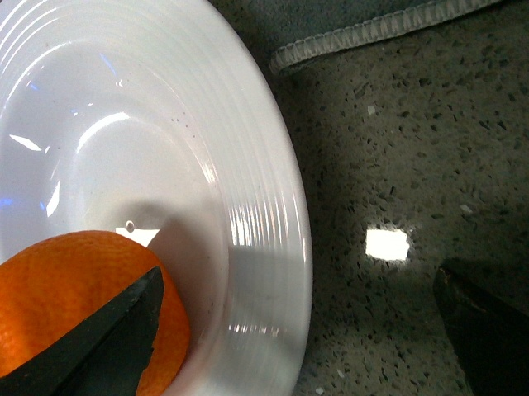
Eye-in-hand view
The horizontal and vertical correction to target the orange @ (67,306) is 6.9 cm left and 0.9 cm down.
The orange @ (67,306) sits 10.1 cm from the camera.
